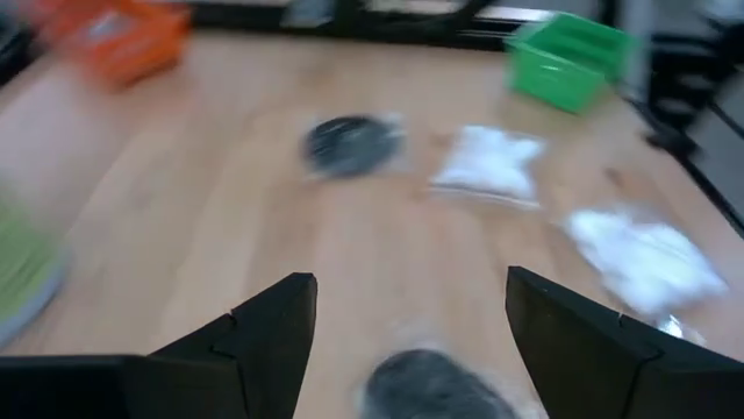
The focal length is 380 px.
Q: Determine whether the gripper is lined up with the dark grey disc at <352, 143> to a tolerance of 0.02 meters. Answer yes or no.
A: no
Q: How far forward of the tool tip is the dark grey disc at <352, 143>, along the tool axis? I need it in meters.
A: 0.276 meters
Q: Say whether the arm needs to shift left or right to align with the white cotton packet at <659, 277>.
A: right
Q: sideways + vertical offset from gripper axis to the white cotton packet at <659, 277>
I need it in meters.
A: 0.198 meters to the right, then 0.082 meters down
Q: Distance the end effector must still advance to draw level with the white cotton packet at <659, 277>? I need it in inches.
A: 5.7 inches
